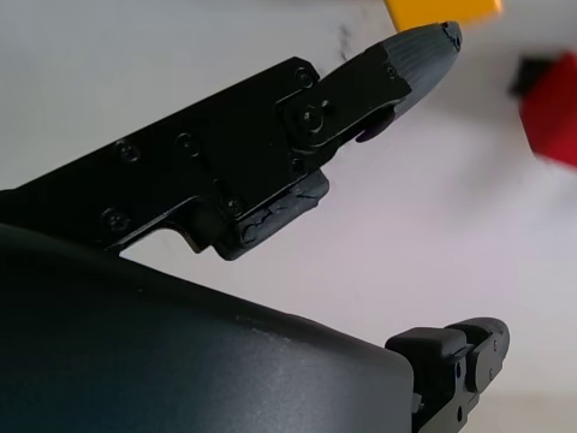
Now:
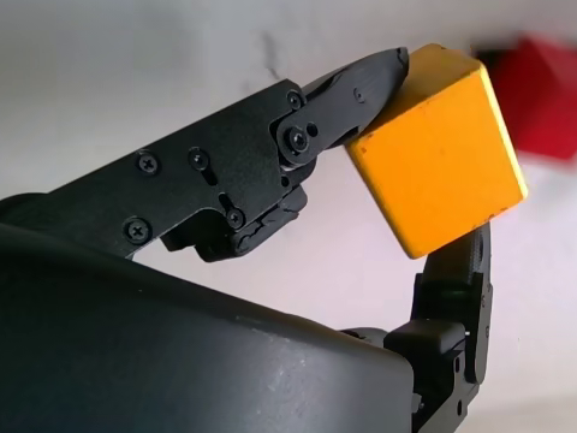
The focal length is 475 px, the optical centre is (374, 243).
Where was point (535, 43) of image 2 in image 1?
[575, 58]
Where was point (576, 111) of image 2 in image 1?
out of view
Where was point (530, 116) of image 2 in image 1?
[562, 125]
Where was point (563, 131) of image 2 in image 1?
out of view
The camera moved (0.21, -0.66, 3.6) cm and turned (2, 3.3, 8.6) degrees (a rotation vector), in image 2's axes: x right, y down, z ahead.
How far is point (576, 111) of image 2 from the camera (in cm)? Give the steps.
Match in image 1: out of view, so can't triangulate
Depth by eye ≈ 22.2 cm
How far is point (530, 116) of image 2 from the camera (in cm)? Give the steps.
Match in image 1: (562, 125)
Lens distortion: small
Without the rotation = (562, 125) rotated by (-2, -3.3, -8.6) degrees = (512, 121)
Parallax in x = 512 - 530 = -18 px
Pixels from centre = 512 - 374 = 138 px
Depth = (focal length · move right - pixels from centre · move ahead) / parallax = (475 · 0.21 - 138 · 3.6) / (-18) = (99.75 - 496.8) / (-18) = -397.05 / (-18) = 22.1 cm
